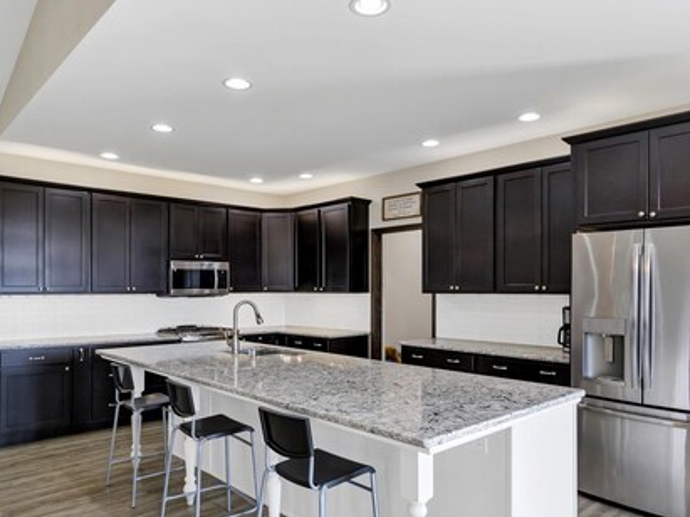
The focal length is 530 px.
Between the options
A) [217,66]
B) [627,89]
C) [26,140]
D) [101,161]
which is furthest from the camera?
[101,161]

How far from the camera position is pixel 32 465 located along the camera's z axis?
13.0 ft

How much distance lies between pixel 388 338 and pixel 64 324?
3638 mm

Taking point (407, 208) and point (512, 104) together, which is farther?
point (407, 208)

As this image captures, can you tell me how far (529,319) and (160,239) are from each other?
12.7 feet

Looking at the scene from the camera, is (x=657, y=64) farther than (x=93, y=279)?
No

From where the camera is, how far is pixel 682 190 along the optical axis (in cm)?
330

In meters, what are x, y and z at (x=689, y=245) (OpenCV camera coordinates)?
(2.00, -0.07, 3.18)

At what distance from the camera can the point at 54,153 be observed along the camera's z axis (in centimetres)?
518

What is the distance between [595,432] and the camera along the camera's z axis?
3511mm

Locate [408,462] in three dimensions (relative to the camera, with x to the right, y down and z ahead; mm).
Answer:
(219, 710, 1805)

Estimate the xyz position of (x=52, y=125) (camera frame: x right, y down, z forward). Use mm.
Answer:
(-2312, -1048, 4121)

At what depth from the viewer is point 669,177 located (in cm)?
335

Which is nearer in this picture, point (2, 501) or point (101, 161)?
point (2, 501)

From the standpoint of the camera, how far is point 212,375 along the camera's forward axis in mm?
2825

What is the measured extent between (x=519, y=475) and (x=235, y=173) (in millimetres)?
4746

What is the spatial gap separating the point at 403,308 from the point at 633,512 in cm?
365

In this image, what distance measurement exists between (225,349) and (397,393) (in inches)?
78.5

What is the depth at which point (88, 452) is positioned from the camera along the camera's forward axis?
14.2 feet

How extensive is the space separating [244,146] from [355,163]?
127cm

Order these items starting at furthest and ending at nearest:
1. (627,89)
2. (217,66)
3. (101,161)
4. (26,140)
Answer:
(101,161) > (26,140) > (627,89) > (217,66)

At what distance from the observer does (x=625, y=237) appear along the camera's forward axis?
11.2 ft

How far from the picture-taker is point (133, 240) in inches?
217
